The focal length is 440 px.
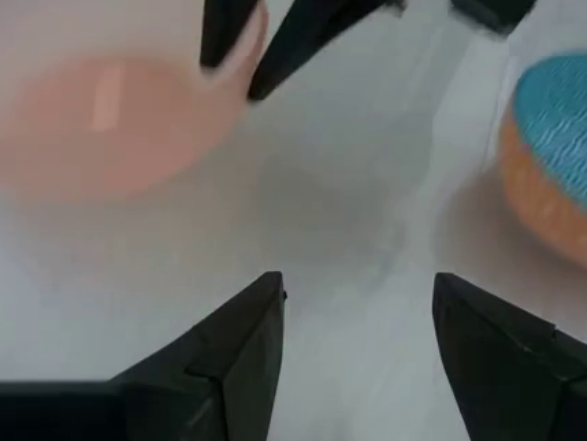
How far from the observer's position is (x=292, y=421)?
180mm

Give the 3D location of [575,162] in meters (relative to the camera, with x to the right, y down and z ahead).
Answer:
(0.125, -0.026, 0.186)

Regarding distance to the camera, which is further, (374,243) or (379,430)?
(374,243)

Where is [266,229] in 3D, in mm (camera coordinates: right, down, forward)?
(-13, 5, 229)

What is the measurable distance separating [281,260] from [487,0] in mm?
140

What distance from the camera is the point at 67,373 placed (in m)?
0.187

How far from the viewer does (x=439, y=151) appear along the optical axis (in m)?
0.264

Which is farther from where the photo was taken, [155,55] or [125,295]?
[155,55]

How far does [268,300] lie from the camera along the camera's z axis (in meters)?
0.088

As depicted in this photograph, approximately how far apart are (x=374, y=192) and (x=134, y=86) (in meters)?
0.161

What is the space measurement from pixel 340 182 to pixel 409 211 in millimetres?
42

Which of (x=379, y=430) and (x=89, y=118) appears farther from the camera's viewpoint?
(x=89, y=118)

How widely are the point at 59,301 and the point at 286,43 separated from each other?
151 mm

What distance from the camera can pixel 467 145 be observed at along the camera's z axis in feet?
0.877

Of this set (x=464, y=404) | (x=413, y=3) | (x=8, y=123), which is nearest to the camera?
(x=464, y=404)

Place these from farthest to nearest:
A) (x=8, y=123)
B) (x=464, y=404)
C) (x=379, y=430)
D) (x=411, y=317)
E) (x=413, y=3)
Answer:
(x=413, y=3) > (x=8, y=123) > (x=411, y=317) > (x=379, y=430) > (x=464, y=404)

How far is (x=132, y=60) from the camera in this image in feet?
0.957

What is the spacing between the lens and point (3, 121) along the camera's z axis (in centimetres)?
25.8

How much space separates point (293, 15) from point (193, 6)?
0.436ft

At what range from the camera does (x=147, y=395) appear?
0.041 m

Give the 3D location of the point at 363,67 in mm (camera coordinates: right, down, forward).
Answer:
(49, -105, 302)

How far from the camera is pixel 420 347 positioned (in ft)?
0.650

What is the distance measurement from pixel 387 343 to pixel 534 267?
3.61 inches
